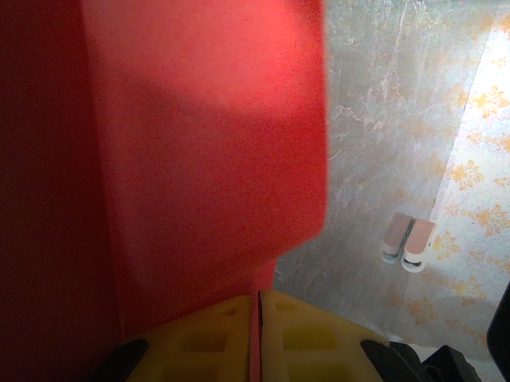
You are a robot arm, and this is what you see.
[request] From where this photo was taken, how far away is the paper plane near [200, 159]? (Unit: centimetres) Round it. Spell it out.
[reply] seven centimetres
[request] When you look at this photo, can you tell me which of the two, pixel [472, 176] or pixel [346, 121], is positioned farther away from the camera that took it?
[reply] pixel [472, 176]
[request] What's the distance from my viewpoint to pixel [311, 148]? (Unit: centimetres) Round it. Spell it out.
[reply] ten centimetres
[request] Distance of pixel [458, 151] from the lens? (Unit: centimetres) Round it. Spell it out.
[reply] sixty centimetres
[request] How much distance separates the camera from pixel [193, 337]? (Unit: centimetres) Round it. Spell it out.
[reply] seven centimetres
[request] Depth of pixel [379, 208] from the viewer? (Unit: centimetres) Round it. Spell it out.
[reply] twenty-two centimetres
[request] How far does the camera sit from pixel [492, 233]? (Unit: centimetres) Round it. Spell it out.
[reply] fifty-six centimetres
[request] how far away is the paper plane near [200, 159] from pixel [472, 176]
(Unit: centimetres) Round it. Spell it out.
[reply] sixty-seven centimetres
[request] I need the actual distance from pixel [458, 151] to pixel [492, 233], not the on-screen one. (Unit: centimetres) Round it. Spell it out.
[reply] sixteen centimetres
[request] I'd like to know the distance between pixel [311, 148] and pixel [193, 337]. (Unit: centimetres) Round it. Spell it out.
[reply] seven centimetres
